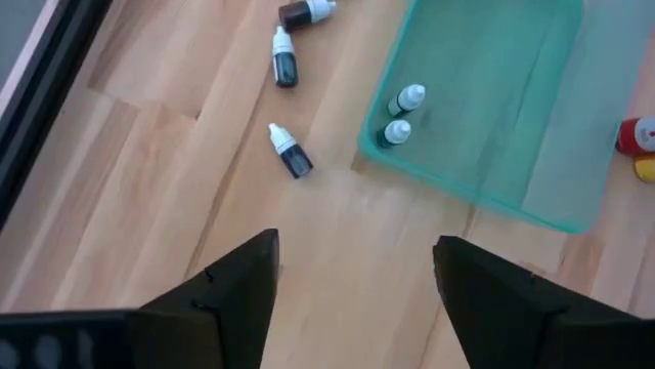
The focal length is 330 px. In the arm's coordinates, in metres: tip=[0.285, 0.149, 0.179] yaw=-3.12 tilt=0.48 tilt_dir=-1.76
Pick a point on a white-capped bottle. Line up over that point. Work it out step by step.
White-capped bottle: at (407, 100)
Going straight down, the gripper lands at: (321, 235)
Gap right in the picture ≈ 0.064 m
Gap up in the picture ≈ 0.105 m
Picture right, in the arm's axes = (cos(yaw), sin(yaw)) = (cos(-3.12), sin(-3.12)) = (-1.000, -0.022)
Picture up, in the arm's axes = (-sin(yaw), cos(yaw)) = (0.022, -1.000)
Move = gap right · picture right + gap up · picture up = 0.064 · (-1.000, -0.022) + 0.105 · (0.022, -1.000) = (-0.062, -0.106) m
New position = tip + move = (0.285, 0.149) + (-0.062, -0.106) = (0.223, 0.043) m
Distance to move = √((-0.062)² + (-0.106)²) = 0.123 m
Lined up before moving (within 0.02 m)? 0.123 ≥ 0.02, so no
